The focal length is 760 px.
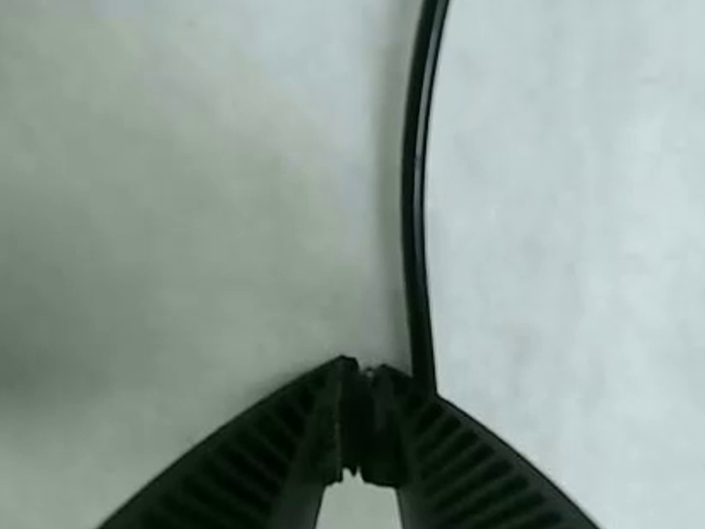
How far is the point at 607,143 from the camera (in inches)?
4.66

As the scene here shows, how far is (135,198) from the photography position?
4.84 inches

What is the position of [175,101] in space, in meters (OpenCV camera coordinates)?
(-0.026, -0.024, 0.117)

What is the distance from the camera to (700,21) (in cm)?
11.1

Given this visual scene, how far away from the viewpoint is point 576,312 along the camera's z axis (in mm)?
130

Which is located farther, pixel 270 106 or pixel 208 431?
pixel 208 431

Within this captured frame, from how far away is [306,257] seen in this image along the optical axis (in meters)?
0.125

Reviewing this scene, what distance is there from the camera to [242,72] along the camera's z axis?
0.375 ft

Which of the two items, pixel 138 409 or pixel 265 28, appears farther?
pixel 138 409

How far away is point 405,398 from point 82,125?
0.065 meters

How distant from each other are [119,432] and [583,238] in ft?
0.285

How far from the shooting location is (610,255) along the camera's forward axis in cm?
12.5

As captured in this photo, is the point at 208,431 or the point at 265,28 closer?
the point at 265,28

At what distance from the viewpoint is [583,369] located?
5.31 inches

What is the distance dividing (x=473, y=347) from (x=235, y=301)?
0.137ft

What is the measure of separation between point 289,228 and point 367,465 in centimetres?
4.0

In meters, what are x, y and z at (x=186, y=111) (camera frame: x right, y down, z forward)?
(-0.025, -0.023, 0.117)

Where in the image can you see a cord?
(423, 136)
